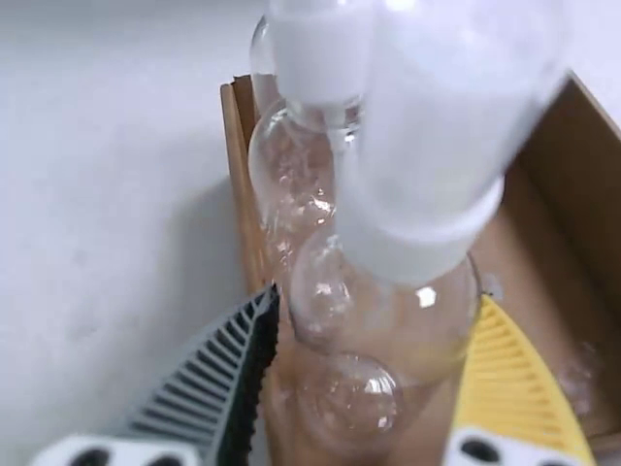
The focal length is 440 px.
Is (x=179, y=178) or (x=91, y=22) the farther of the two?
(x=91, y=22)

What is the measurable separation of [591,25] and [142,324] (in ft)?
1.356

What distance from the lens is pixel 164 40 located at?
0.317 m

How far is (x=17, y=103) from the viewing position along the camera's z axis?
10.52 inches

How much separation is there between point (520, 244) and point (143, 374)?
18.1 cm

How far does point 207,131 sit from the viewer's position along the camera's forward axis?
26.1cm

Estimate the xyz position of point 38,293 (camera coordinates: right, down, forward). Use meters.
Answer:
(-0.119, 0.026, 0.192)

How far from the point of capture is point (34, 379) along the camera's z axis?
6.69 inches

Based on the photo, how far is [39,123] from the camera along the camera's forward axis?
25.7cm

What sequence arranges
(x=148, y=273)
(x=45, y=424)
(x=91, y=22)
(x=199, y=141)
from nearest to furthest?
1. (x=45, y=424)
2. (x=148, y=273)
3. (x=199, y=141)
4. (x=91, y=22)

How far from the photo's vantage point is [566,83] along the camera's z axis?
7.58 inches

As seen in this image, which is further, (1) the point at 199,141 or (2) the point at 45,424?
(1) the point at 199,141

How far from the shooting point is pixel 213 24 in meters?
0.333

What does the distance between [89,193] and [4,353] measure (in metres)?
0.087

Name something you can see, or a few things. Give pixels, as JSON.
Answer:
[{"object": "clear bottle", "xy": [408, 319]}]

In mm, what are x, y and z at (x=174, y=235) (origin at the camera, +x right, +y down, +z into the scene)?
(-67, 1, 214)

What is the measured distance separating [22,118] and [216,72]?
4.75 inches

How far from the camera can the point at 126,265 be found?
0.665ft
